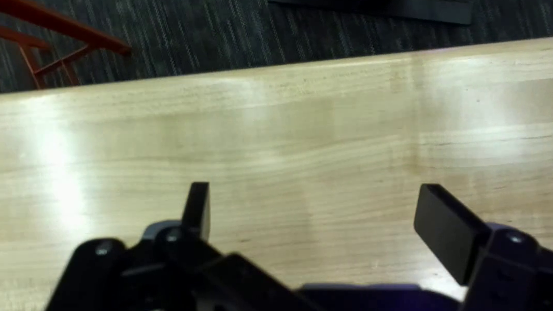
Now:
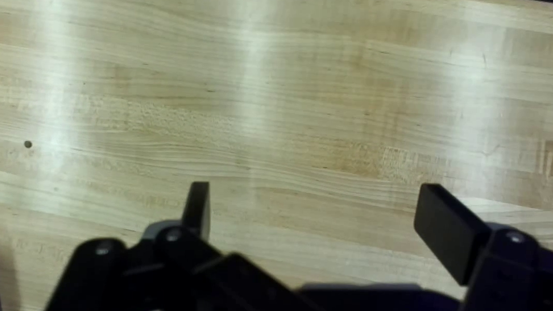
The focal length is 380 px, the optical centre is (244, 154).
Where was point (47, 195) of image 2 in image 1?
out of view
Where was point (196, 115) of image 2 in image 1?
hidden
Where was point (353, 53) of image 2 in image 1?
[404, 153]
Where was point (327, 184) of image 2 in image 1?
out of view
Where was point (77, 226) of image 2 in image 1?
out of view
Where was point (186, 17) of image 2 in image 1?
[190, 161]
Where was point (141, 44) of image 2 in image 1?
[146, 205]
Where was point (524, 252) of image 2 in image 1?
on the gripper
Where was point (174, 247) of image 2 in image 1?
on the gripper
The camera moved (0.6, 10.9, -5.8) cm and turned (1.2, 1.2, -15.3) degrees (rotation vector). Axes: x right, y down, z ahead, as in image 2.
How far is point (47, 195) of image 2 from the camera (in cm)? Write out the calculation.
Match in image 1: out of view, so can't triangulate
Estimated depth: about 32.1 cm
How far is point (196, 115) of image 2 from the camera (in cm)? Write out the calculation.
Match in image 1: hidden, so can't triangulate
Estimated depth: about 30.9 cm
